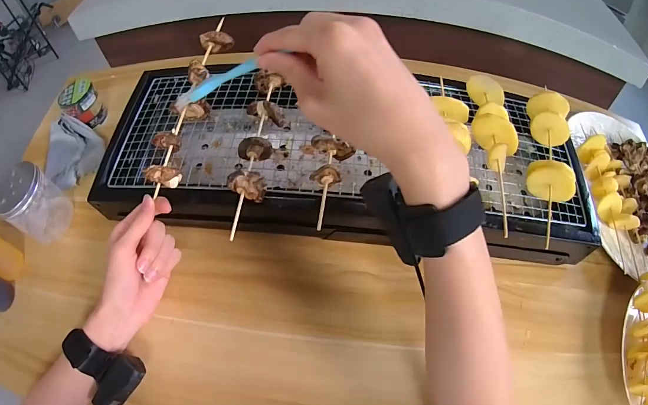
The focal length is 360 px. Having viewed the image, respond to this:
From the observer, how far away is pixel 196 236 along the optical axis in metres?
0.411

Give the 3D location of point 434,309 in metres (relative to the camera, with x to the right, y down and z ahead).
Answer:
(0.080, 0.073, 0.244)

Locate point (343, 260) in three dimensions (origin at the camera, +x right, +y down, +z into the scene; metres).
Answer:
(0.021, 0.062, 0.388)

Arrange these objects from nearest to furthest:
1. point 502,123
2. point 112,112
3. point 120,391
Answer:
point 120,391
point 502,123
point 112,112

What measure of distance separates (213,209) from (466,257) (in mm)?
269

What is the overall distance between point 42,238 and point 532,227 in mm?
624

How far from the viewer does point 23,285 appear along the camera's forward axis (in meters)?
0.370

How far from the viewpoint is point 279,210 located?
0.357 meters

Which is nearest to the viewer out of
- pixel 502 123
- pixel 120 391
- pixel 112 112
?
pixel 120 391

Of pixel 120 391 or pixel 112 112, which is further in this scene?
pixel 112 112

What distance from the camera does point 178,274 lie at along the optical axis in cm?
38.8

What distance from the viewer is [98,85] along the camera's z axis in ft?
1.841

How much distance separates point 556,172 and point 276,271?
0.323 metres

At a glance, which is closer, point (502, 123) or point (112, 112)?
point (502, 123)

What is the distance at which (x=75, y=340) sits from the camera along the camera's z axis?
0.284 meters

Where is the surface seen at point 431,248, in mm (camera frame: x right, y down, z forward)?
(67, 27, 216)

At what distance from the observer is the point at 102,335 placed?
0.974 ft

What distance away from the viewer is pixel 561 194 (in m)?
0.332

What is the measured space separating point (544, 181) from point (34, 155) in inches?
28.74

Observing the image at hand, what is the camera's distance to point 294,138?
0.462 m

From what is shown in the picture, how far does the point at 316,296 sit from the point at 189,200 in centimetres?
17.3

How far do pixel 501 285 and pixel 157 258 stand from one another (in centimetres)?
37.5
